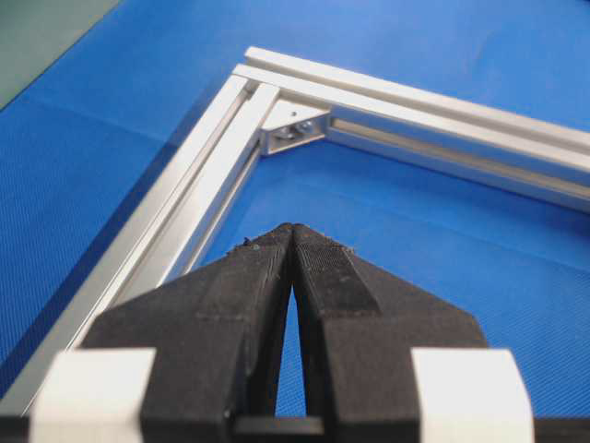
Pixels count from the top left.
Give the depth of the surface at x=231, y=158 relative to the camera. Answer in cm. From the viewpoint of this photo, the surface at x=231, y=158 is 27.9 centimetres away.
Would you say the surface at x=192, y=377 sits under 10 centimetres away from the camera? yes
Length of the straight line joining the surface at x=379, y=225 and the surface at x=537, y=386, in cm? As the crow flies, the surface at x=379, y=225 to the surface at x=537, y=386 is 10.0 centimetres.
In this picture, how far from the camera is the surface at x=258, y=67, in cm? The surface at x=258, y=67 has a depth from the camera of 33.1 centimetres.
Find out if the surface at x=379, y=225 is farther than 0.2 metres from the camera yes
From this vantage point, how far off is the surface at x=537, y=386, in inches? The z-distance from the camera to the surface at x=537, y=386 is 9.4 inches.
